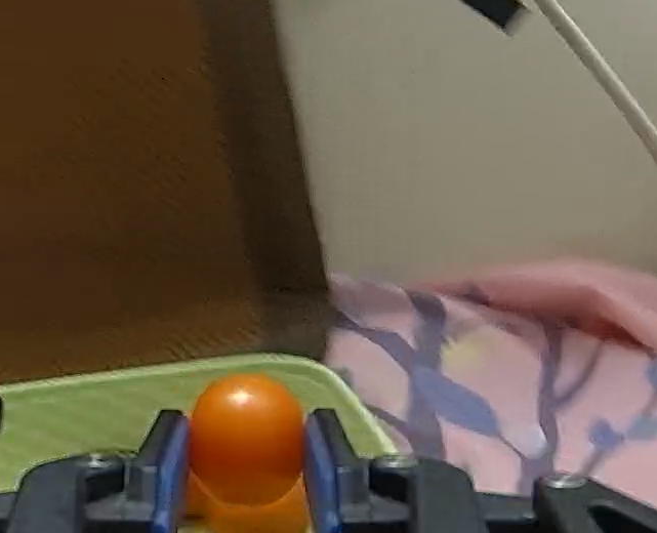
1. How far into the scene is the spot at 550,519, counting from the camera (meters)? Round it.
Around 0.09 m.
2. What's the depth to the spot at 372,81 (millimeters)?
It's roughly 395 mm from the lens.
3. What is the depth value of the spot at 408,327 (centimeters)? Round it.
Roughly 40 cm.
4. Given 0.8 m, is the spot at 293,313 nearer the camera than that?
yes
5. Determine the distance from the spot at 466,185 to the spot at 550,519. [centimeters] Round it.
Around 34 cm.
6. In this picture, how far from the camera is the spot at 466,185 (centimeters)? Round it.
Maybe 41 cm.
